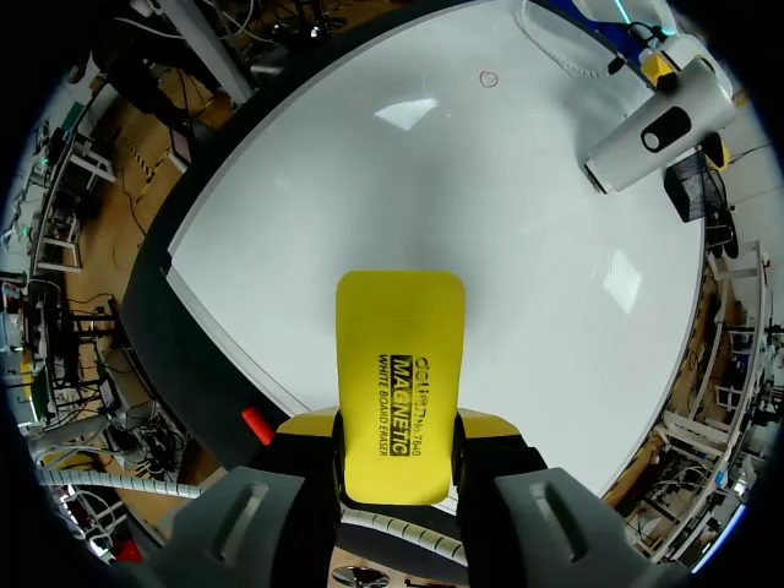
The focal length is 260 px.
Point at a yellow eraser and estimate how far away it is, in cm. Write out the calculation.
Position in the image: (401, 319)
Endpoints: (339, 388), (457, 388)
Size in pixels = 457 - 339 = 118 px
True size ≈ 4.6 cm
Distance = focal length · true size / size in pixels = 260 · 4.6 / 118 = 10.1 cm
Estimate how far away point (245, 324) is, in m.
0.189
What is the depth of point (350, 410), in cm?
9.4
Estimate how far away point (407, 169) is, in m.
0.192
